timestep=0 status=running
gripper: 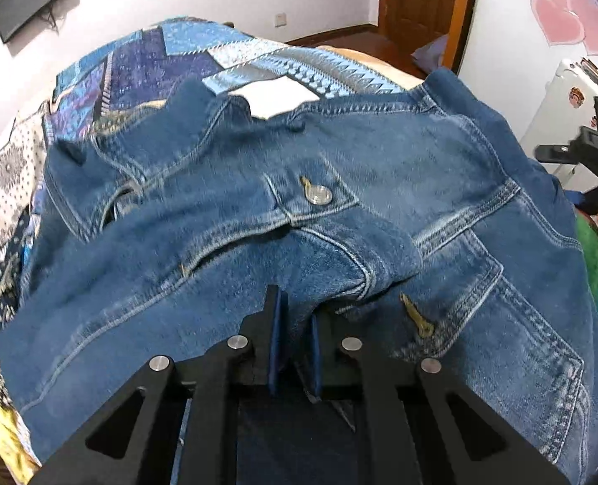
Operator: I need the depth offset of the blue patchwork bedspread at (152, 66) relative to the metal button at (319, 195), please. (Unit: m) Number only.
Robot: 0.168
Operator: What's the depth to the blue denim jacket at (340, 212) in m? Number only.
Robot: 0.150
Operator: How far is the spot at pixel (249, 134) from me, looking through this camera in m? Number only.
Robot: 0.190
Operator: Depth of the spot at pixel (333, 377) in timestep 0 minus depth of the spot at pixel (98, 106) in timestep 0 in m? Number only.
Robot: -0.192
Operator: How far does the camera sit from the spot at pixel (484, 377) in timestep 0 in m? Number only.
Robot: 0.089
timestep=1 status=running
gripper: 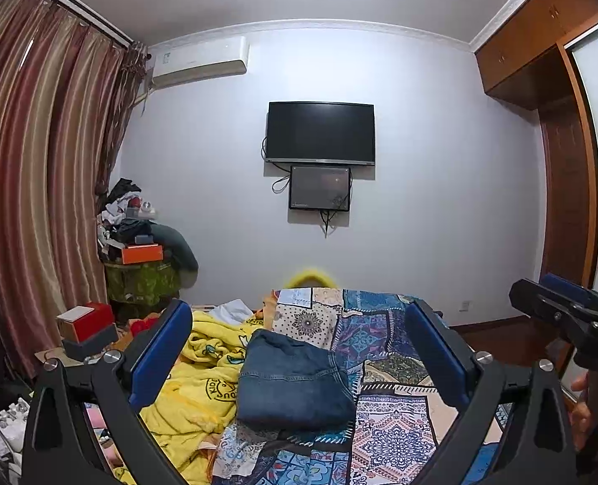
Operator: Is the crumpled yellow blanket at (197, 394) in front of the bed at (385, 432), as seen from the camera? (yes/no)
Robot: no
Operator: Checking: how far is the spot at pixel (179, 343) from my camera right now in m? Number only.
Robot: 0.102
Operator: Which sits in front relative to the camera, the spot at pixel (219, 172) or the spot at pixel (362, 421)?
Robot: spot at pixel (362, 421)
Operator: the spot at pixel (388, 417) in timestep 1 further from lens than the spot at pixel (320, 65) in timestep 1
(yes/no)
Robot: no
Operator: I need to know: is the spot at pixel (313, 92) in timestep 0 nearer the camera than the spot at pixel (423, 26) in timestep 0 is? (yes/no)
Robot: yes
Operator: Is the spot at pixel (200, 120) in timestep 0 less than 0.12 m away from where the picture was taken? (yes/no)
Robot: no
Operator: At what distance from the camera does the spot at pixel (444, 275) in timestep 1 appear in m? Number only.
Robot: 1.724
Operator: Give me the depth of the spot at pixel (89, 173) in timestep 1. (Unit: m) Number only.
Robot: 1.325
